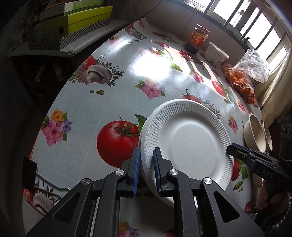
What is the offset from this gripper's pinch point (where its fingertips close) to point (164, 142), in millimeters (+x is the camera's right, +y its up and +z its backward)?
(26, 8, -13)

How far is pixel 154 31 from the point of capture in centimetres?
40.1

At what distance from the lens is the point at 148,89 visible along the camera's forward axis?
20.5cm

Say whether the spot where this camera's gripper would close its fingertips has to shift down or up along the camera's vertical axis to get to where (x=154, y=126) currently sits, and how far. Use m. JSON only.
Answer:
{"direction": "up", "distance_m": 0.030}

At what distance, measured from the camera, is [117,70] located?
0.207 meters

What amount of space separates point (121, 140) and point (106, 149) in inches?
0.93

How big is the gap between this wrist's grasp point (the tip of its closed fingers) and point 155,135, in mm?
24

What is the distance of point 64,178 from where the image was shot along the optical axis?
0.103m

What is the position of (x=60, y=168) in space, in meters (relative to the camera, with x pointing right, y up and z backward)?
(-0.111, -0.060, -0.107)

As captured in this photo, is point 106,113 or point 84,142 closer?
point 84,142

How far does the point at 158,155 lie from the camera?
10.3 centimetres

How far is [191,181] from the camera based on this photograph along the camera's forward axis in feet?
0.229

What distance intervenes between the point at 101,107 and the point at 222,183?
22.9 centimetres

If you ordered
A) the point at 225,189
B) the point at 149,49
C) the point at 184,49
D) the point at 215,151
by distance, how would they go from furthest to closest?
the point at 184,49, the point at 149,49, the point at 215,151, the point at 225,189

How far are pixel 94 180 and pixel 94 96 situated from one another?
12.8 centimetres

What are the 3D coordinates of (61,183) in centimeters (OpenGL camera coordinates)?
(-10.9, -7.9, -9.8)

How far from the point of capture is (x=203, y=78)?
11.64 inches

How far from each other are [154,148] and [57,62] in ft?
2.119

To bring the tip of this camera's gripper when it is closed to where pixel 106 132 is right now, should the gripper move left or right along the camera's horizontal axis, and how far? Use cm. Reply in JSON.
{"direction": "left", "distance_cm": 5.3}

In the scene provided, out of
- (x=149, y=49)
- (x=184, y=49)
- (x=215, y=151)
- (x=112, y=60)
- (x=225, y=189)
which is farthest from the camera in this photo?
(x=184, y=49)

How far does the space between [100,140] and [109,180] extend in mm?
83

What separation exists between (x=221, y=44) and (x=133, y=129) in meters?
0.738

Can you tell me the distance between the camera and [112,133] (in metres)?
0.151

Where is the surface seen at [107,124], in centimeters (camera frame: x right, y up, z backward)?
(-5.3, -0.4, -15.4)

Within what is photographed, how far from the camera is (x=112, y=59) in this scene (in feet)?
0.718

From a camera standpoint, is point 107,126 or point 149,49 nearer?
point 107,126

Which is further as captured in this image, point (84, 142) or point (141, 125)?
point (141, 125)
